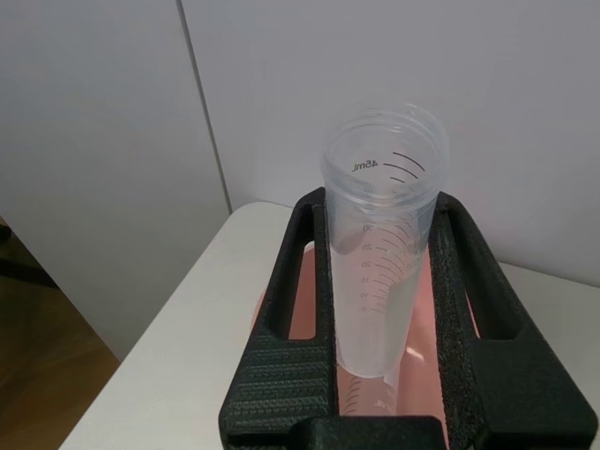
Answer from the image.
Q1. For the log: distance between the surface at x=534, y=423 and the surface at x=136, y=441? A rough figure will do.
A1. Around 296 millimeters

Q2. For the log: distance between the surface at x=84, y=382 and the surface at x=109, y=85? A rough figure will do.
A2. Around 1001 millimeters

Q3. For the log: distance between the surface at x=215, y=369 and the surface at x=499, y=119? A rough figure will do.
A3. Around 262 millimeters

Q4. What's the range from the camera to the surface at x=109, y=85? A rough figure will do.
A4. Around 375 millimeters

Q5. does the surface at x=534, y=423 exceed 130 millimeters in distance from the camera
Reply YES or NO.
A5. NO

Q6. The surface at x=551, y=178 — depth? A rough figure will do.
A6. Around 291 millimeters

